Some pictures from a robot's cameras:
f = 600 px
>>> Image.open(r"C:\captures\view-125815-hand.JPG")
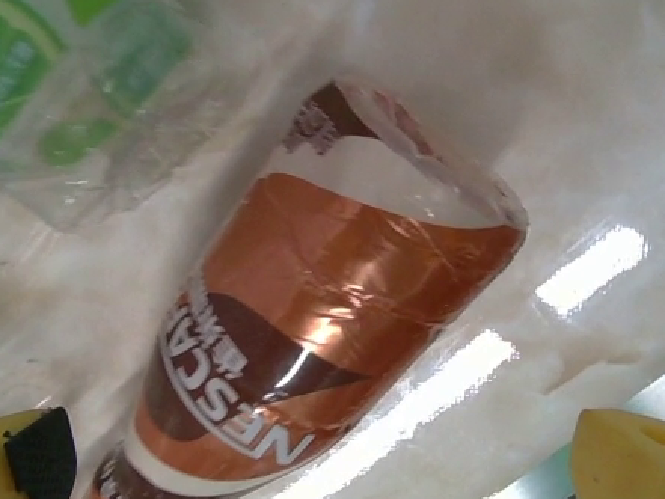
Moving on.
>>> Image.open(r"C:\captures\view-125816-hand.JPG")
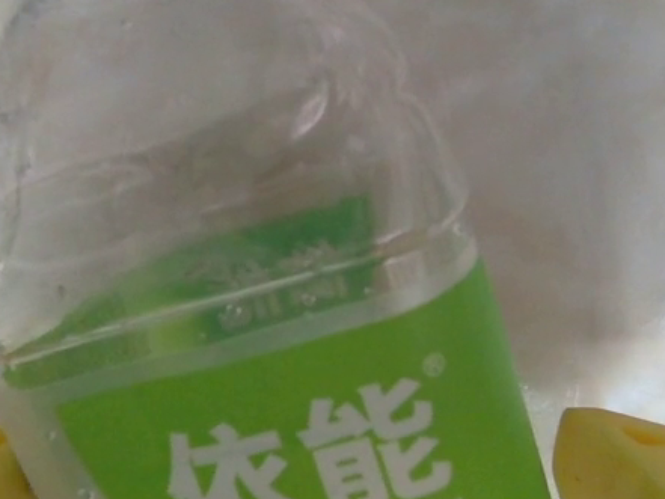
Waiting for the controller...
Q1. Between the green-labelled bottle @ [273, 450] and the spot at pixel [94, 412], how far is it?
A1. The distance of the spot at pixel [94, 412] from the green-labelled bottle @ [273, 450] is about 1.7 centimeters.

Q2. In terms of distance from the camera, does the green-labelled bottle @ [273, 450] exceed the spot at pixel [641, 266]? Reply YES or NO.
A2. NO

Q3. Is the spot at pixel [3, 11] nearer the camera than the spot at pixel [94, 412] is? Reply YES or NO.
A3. NO

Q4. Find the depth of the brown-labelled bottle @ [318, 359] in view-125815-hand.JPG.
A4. The photo places the brown-labelled bottle @ [318, 359] in view-125815-hand.JPG at a depth of 12.0 centimeters.

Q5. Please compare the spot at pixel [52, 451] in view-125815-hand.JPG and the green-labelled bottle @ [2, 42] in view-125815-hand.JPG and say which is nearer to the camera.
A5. Checking the spot at pixel [52, 451] in view-125815-hand.JPG against the green-labelled bottle @ [2, 42] in view-125815-hand.JPG, the one with less depth is the spot at pixel [52, 451] in view-125815-hand.JPG.

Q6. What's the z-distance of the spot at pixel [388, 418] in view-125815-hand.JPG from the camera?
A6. The distance from the camera to the spot at pixel [388, 418] in view-125815-hand.JPG is 18.7 centimeters.

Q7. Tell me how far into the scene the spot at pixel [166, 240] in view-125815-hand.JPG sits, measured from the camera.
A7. The photo places the spot at pixel [166, 240] in view-125815-hand.JPG at a depth of 18.3 centimeters.

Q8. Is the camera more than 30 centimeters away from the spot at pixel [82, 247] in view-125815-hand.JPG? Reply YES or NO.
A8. NO

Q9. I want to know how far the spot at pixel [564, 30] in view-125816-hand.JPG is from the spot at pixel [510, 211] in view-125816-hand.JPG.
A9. From the spot at pixel [564, 30] in view-125816-hand.JPG to the spot at pixel [510, 211] in view-125816-hand.JPG it is 3.2 centimeters.

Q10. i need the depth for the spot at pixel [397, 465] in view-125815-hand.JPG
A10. The spot at pixel [397, 465] in view-125815-hand.JPG appears at a camera distance of 19.0 centimeters.

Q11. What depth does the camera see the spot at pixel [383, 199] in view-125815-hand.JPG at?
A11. Along the camera's viewing axis, the spot at pixel [383, 199] in view-125815-hand.JPG is 11.0 centimeters out.

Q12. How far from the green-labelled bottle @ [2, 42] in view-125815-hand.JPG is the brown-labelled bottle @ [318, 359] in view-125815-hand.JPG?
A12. The direct distance between the brown-labelled bottle @ [318, 359] in view-125815-hand.JPG and the green-labelled bottle @ [2, 42] in view-125815-hand.JPG works out to 9.2 centimeters.

